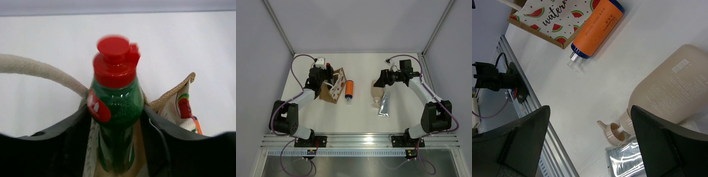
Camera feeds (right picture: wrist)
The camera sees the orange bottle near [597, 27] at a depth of 12.0 in.
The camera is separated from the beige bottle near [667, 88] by 8.2 in.
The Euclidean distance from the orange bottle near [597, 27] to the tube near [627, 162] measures 10.9 in.
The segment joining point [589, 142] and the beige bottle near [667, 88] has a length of 9.2 in.
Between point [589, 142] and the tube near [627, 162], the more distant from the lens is point [589, 142].
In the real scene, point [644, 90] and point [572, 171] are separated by 12.2 in, point to point.
